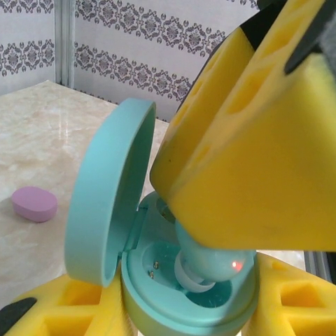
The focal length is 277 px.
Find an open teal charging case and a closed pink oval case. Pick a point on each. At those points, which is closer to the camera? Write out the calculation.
Open teal charging case: at (102, 210), depth: about 6.0 cm
Closed pink oval case: at (35, 203), depth: about 36.2 cm
Compare the depths: 6.0 < 36.2
Closer to the camera: open teal charging case
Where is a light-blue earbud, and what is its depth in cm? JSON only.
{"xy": [213, 266], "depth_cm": 6.9}
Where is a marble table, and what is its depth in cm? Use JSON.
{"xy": [10, 140], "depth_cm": 50.0}
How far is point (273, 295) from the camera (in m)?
0.071
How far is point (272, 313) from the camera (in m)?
0.065
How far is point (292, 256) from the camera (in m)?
0.432
